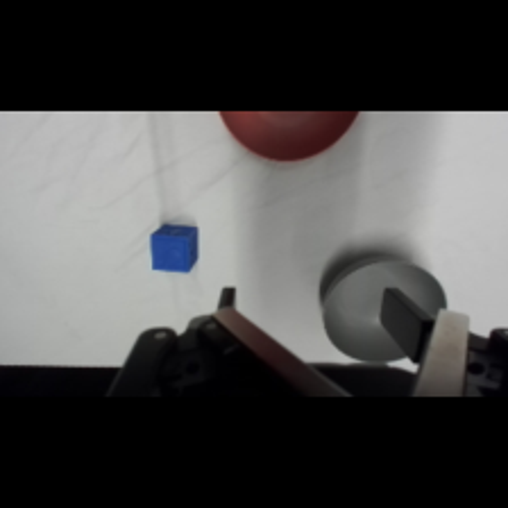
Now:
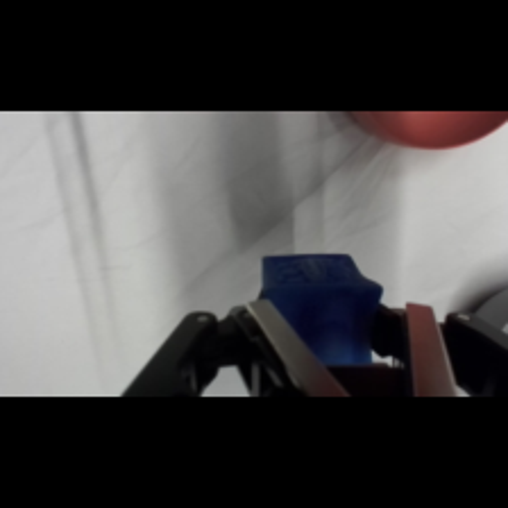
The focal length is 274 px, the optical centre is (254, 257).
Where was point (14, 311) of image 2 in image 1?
[30, 243]
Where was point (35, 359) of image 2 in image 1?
[45, 274]
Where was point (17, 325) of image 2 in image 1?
[32, 252]
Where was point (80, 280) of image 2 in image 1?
[68, 227]
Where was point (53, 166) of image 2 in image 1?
[45, 150]
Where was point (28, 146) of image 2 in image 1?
[28, 135]
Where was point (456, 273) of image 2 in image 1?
[330, 245]
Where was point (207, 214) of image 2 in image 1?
[147, 189]
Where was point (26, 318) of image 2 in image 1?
[37, 248]
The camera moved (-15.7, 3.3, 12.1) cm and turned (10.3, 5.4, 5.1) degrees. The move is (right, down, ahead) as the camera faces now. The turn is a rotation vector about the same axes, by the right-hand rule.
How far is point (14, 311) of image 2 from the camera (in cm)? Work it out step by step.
In image 1: (30, 243)
Lens distortion: small
Without the rotation = (30, 243) rotated by (-10.3, -5.4, -5.1) degrees = (-19, 317)
Parallax in x = -19 - 14 = -33 px
Pixels from centre = -19 - 254 = -273 px
Depth = (focal length * move right - pixels from centre * move ahead) / parallax = (274 * (-15.7) - (-273) * 12.1) / (-33) = (-4301.8 - (-3303.3)) / (-33) = -998.5 / (-33) = 30.3 cm
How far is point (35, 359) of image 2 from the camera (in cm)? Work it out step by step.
In image 1: (45, 274)
Lens distortion: small
Without the rotation = (45, 274) rotated by (-10.3, -5.4, -5.1) degrees = (-3, 351)
Parallax in x = -3 - 35 = -38 px
Pixels from centre = -3 - 254 = -257 px
Depth = (focal length * move right - pixels from centre * move ahead) / parallax = (274 * (-15.7) - (-257) * 12.1) / (-38) = (-4301.8 - (-3109.7)) / (-38) = -1192.1 / (-38) = 31.4 cm
